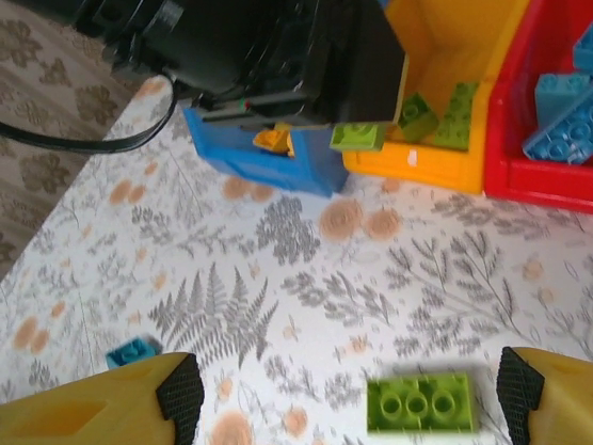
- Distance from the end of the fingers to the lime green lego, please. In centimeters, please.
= 17.9
